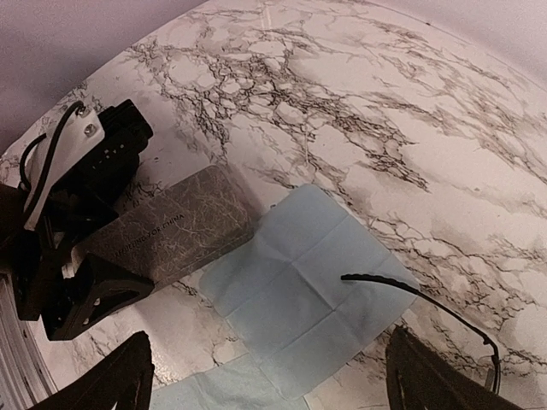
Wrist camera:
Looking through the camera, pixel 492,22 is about 31.7 centimetres away.
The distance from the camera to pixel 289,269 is 22.8 centimetres.
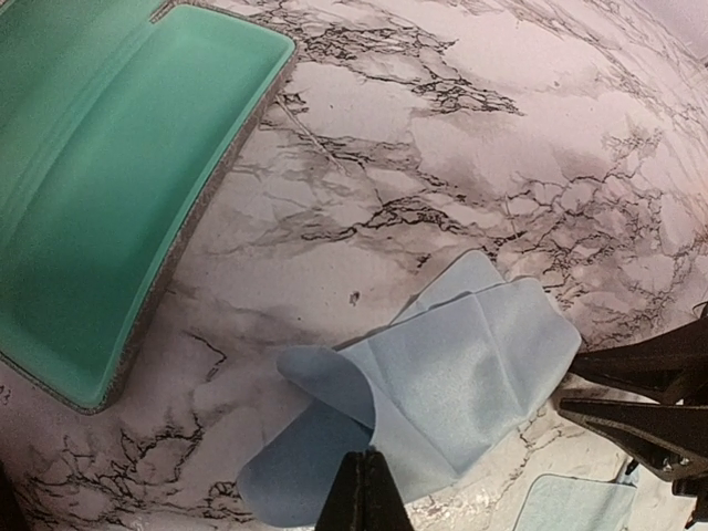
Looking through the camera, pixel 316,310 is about 13.2 centimetres away.
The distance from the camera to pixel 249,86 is 13.8 centimetres.
